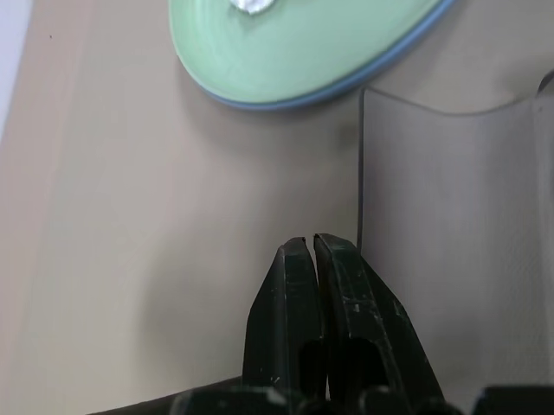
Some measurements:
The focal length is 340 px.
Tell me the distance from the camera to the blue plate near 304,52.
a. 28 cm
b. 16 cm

b. 16 cm

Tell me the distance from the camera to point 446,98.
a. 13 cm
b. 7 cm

a. 13 cm

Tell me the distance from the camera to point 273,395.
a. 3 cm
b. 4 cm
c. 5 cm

c. 5 cm

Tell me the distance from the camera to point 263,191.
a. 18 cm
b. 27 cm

a. 18 cm

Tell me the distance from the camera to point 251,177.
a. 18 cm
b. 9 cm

a. 18 cm

